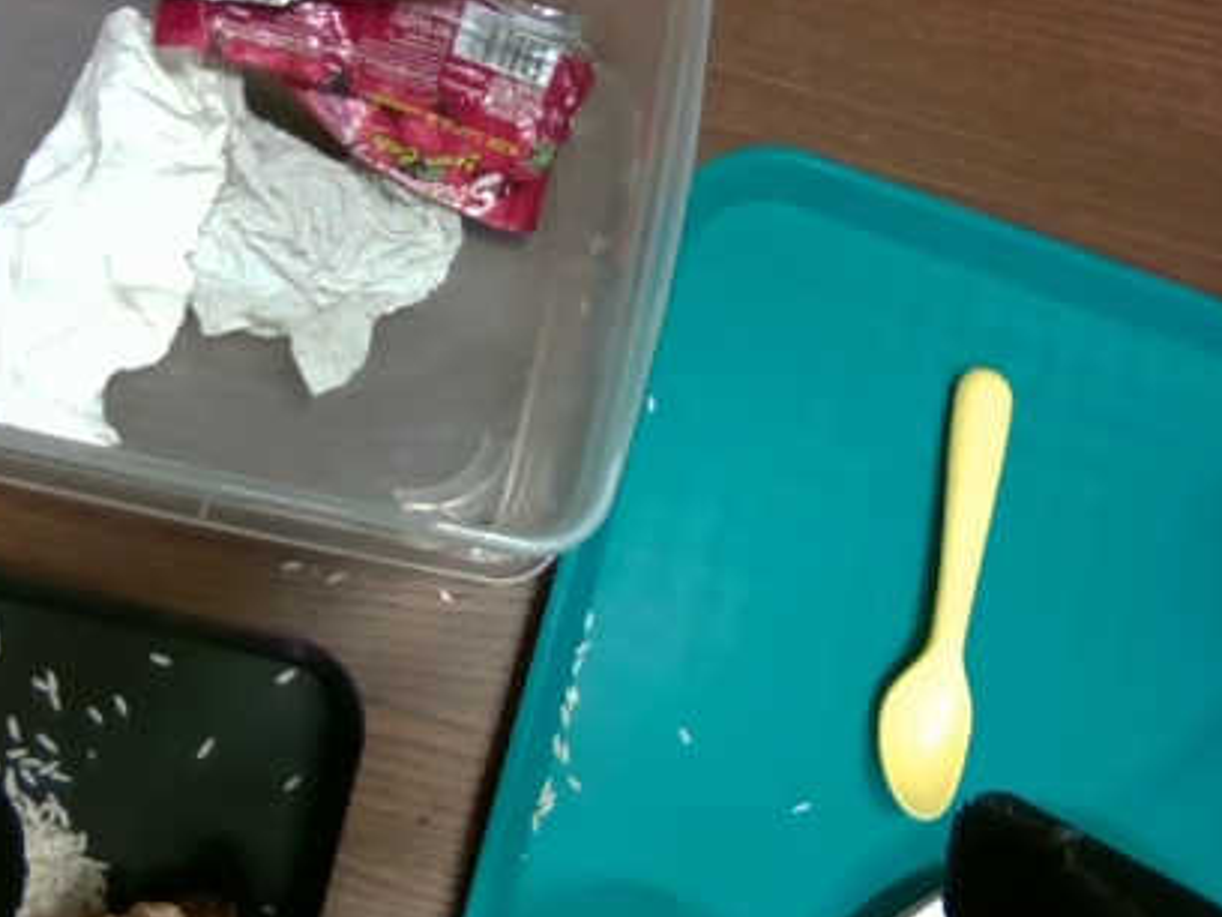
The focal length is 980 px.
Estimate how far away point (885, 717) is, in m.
0.330
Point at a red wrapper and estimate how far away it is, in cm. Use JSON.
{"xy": [441, 76], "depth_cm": 31.6}
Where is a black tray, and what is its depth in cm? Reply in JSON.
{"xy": [196, 825], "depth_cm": 30.2}
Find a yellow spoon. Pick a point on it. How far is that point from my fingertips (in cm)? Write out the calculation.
Where the fingertips would meet: at (477, 829), depth ≈ 9.5 cm
Yellow spoon: at (926, 702), depth ≈ 33.0 cm
Ahead = object depth − fingertip depth = 33.0 − 9.5 = 23.5 cm
Right of the fingertips ≈ 15.0 cm
Down from the fingertips ≈ 4.0 cm
Straight-line distance = √(ahead² + right² + down²) = √(23.5² + 15.0² + 4.0²) = 28.2 cm
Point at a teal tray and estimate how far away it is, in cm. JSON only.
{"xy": [720, 861], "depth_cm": 32.4}
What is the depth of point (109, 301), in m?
0.296
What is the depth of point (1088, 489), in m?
0.363
